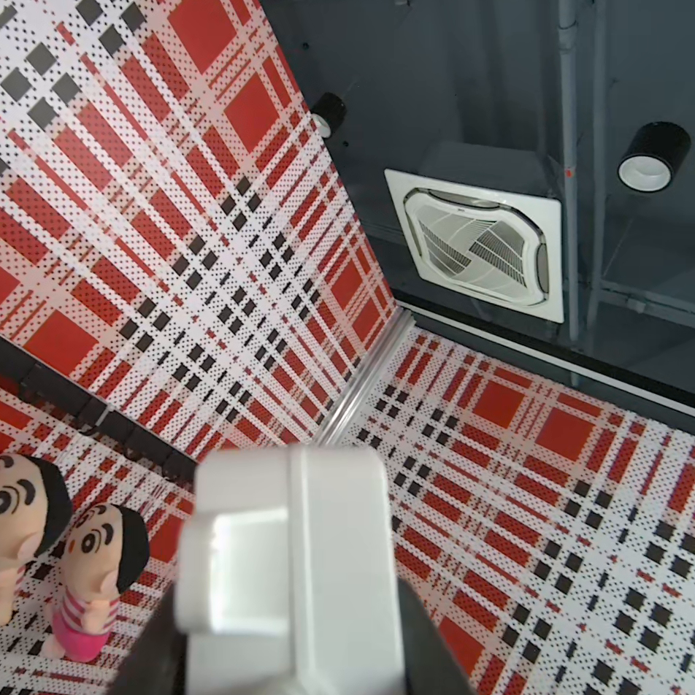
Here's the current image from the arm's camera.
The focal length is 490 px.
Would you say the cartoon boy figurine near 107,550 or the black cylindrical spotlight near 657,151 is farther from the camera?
the black cylindrical spotlight
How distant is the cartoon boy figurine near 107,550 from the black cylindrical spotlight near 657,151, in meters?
1.970 metres
